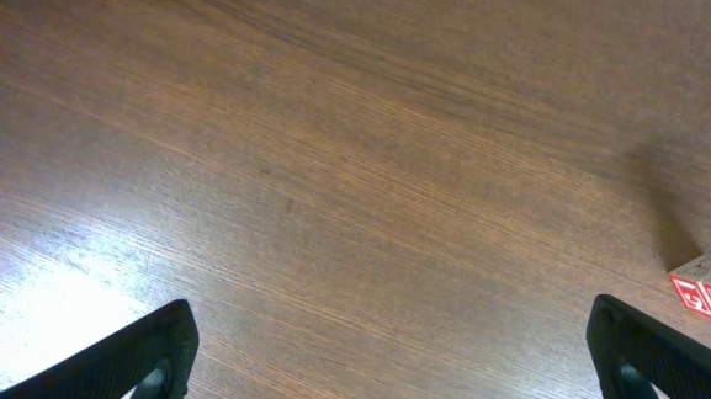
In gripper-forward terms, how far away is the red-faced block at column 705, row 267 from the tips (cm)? Approximately 14.7 cm.
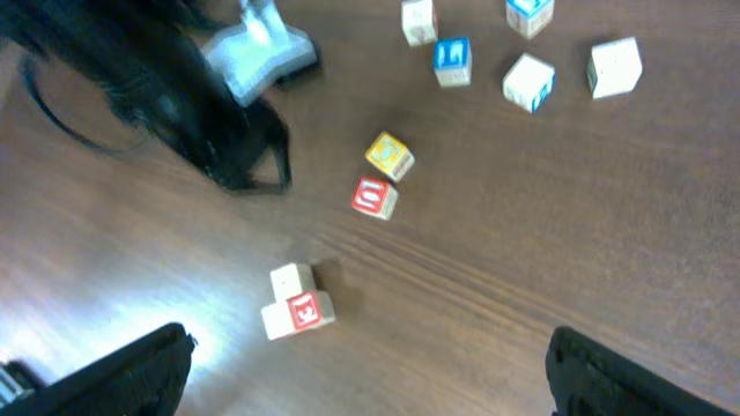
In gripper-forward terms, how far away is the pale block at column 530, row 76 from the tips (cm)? Approximately 26.7 cm.
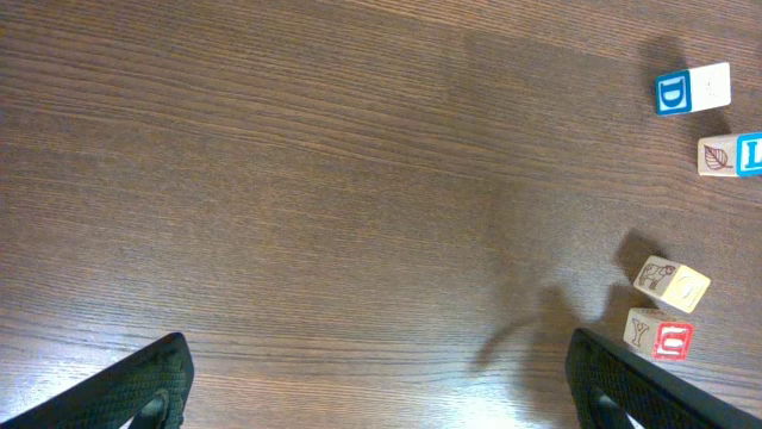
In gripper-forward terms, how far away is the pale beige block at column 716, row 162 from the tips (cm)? Approximately 21.5 cm.
